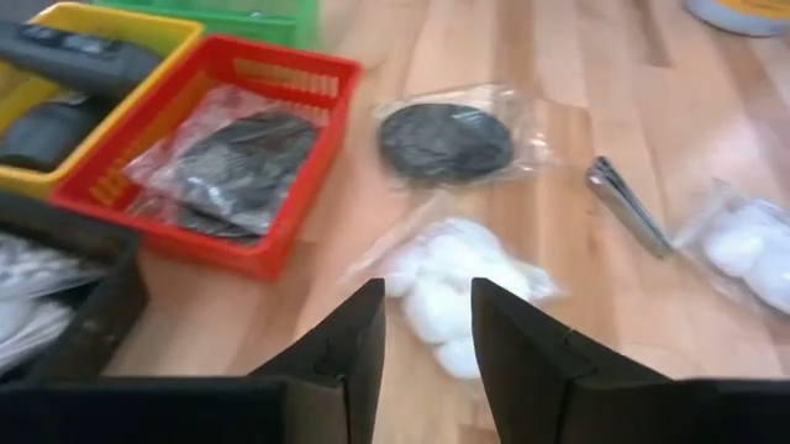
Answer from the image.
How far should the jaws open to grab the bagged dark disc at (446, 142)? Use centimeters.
About 9.9 cm
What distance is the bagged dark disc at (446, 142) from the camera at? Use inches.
About 11.4 in
